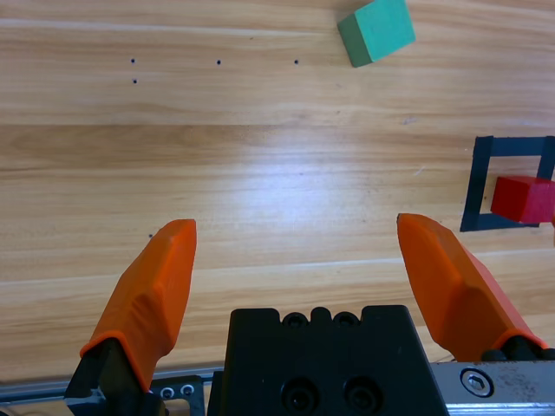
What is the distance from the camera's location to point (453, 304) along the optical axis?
99 mm

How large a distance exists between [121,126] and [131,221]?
0.279 ft

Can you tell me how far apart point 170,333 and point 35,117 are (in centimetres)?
26.8

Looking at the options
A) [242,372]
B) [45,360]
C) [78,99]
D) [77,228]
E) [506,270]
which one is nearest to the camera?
[242,372]

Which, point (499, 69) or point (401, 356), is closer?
point (401, 356)

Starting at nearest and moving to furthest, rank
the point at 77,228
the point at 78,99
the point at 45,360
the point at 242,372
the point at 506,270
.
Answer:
1. the point at 242,372
2. the point at 78,99
3. the point at 77,228
4. the point at 45,360
5. the point at 506,270

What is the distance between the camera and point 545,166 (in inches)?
14.46

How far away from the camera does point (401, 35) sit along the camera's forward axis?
0.869 feet

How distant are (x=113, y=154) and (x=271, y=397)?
11.22 inches

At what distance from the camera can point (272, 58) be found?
0.294 metres

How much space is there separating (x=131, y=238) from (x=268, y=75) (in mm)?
195

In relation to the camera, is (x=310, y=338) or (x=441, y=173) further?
(x=441, y=173)

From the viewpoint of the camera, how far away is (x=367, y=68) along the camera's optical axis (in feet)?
1.012

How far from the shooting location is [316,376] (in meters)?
0.065

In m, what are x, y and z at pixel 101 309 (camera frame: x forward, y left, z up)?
(0.334, 0.172, -0.098)

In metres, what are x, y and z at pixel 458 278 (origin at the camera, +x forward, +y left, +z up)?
(0.096, -0.052, -0.019)

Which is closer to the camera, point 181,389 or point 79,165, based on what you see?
point 79,165

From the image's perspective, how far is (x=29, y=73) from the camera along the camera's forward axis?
0.880ft

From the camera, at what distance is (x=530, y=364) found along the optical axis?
7.1 cm

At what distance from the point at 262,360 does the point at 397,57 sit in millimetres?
316

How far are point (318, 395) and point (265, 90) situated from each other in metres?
0.277

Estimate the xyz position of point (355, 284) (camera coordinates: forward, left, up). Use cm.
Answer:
(37.3, -8.7, -8.1)

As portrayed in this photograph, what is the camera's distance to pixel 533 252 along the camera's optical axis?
15.72 inches
